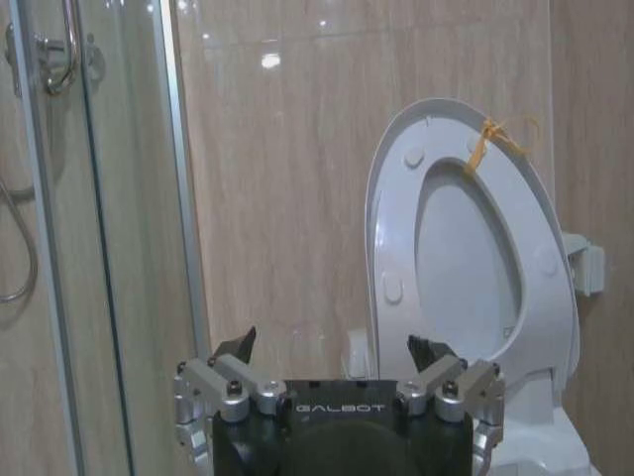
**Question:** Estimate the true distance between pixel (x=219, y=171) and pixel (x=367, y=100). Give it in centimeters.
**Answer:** 43.4

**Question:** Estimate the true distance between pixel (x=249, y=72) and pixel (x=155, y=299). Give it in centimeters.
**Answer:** 50.6

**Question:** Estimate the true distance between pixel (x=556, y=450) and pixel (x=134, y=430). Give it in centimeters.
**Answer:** 76.2

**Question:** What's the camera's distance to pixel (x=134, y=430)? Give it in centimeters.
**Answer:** 56.9

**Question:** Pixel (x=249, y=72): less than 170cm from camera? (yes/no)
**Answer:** Yes

